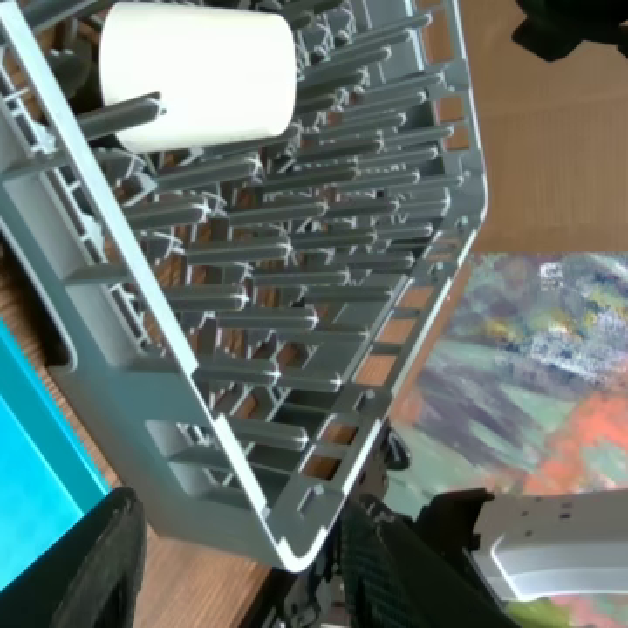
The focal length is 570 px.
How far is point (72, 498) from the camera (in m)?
0.324
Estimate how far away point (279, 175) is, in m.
0.442
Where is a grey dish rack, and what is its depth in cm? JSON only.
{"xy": [227, 260], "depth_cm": 36.7}
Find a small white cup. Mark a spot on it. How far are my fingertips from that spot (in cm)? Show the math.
Where the fingertips would meet: at (239, 515), depth ≈ 9.5 cm
Small white cup: at (203, 54), depth ≈ 26.3 cm
Ahead = object depth − fingertip depth = 26.3 − 9.5 = 16.8 cm
Right of the fingertips ≈ -1.9 cm
Down from the fingertips ≈ -15.5 cm
Distance = √(ahead² + right² + down²) = √(16.8² + (-1.9)² + (-15.5)²) = 22.9 cm
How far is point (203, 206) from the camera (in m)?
0.273
